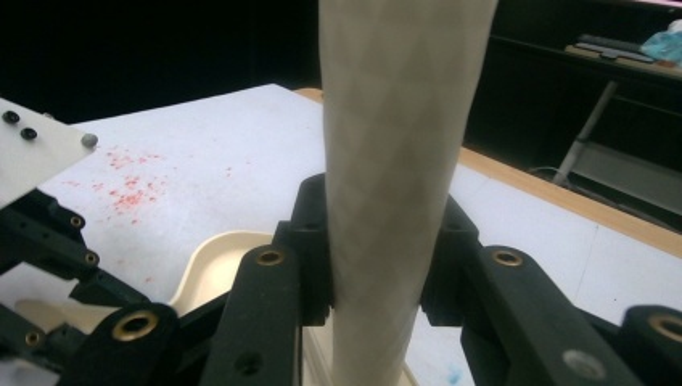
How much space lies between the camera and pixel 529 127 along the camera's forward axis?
5.233ft

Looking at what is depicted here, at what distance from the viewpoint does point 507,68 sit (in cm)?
162.2

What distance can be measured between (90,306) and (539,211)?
40.4 centimetres

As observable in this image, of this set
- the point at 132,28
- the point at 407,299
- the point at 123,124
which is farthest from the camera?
the point at 132,28

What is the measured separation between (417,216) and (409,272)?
15 mm

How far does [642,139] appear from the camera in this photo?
4.267 ft

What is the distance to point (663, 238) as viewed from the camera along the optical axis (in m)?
0.393

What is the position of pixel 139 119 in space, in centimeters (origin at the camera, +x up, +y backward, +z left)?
(9.2, -43.8, 25.3)

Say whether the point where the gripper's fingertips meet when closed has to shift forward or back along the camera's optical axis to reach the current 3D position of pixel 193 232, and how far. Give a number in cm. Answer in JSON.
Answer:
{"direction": "forward", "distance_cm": 17.1}

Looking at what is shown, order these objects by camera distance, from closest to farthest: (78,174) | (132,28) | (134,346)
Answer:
(134,346)
(78,174)
(132,28)

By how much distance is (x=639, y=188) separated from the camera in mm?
1366

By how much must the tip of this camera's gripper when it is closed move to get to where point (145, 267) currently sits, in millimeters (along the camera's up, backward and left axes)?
(-47, -135, 148)

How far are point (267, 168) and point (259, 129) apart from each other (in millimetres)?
98

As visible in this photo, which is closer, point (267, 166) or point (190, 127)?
point (267, 166)

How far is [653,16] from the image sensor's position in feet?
4.123

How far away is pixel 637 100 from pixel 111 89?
1745mm

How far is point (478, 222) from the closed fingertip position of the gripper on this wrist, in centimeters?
26.6

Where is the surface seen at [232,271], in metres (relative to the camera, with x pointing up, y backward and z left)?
(-0.057, -0.255, 0.079)

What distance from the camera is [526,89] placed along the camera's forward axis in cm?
156.4

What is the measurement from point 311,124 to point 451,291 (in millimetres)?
432

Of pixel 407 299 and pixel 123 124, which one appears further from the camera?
pixel 123 124

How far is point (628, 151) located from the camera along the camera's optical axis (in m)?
1.341

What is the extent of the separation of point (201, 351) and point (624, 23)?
5.923 ft

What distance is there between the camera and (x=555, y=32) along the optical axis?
4.961 feet

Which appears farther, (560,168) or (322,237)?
(560,168)

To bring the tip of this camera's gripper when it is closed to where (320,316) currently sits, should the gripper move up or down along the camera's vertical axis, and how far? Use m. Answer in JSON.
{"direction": "down", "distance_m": 0.023}

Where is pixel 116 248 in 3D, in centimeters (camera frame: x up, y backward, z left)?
(-4.2, -26.0, 16.7)
